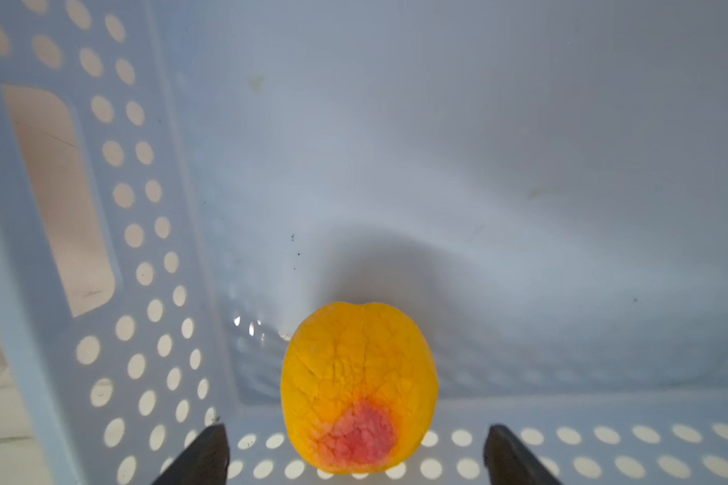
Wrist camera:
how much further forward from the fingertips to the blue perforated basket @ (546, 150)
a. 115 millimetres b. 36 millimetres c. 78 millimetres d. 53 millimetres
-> c
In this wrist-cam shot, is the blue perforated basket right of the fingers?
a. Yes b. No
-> a
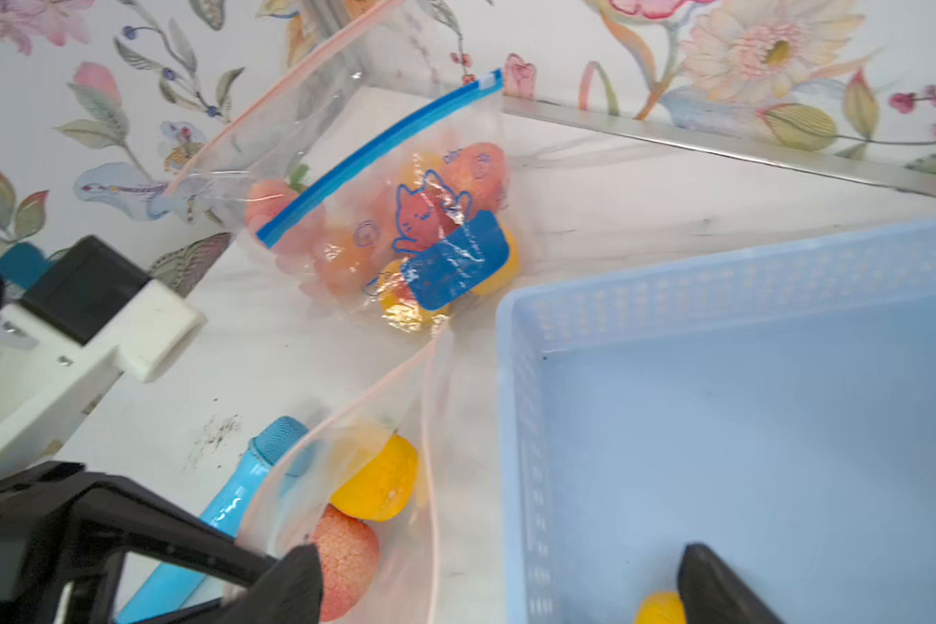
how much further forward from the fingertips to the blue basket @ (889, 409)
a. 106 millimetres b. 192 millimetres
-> b
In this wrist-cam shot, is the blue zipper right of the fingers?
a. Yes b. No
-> b
